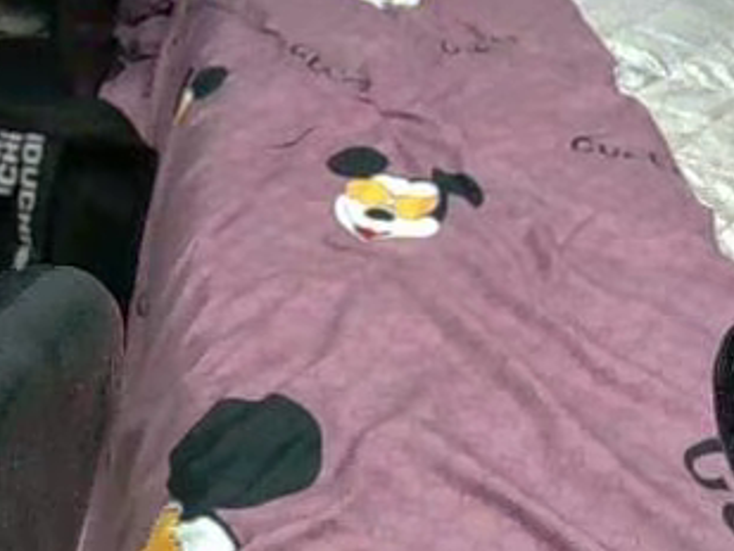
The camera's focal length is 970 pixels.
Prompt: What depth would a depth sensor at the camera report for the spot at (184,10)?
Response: 120.8 centimetres

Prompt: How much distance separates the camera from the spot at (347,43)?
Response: 102.7 centimetres

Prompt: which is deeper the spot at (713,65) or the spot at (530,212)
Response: the spot at (713,65)

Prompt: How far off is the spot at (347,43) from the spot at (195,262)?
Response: 39.1 centimetres

